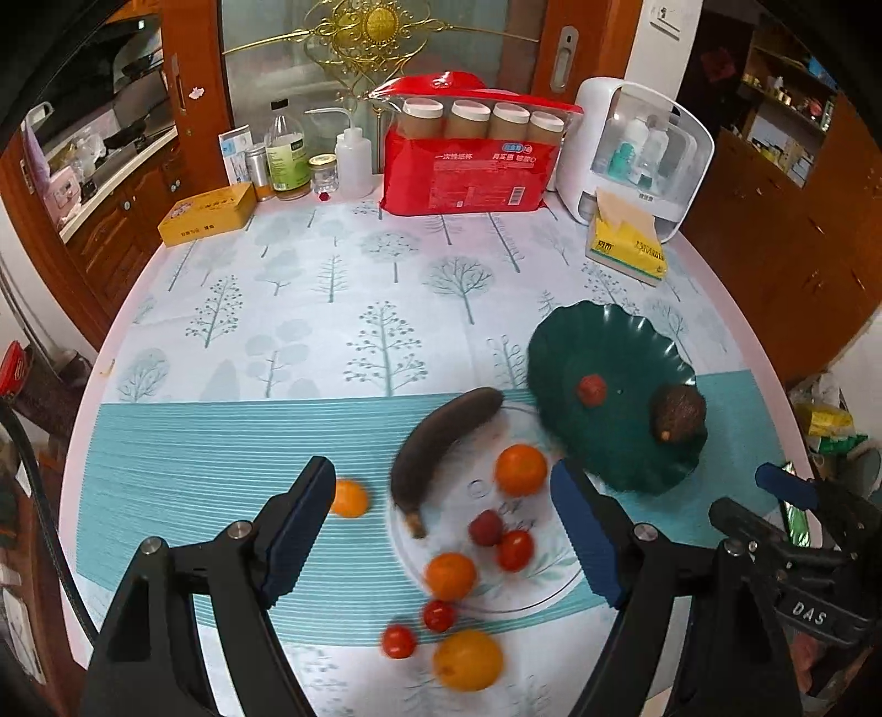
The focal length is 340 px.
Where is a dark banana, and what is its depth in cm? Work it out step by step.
Pixel: (441, 447)
Edge pixels: (400, 512), (474, 389)
Apparent size = sqrt((474 - 400)^2 + (512 - 389)^2) = 144 px
Real size ≈ 12.5 cm
Distance from the camera = focal length * real size / apparent size = 340 * 12.5 / 144 = 29.5 cm
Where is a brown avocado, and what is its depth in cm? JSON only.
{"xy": [678, 411], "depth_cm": 28.4}
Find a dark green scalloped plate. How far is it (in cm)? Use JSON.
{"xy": [585, 342], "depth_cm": 38.1}
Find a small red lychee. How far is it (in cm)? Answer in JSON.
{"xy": [591, 389], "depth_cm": 31.5}
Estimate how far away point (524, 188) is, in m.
0.50
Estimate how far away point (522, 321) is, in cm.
39.8
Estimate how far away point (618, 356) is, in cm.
37.4
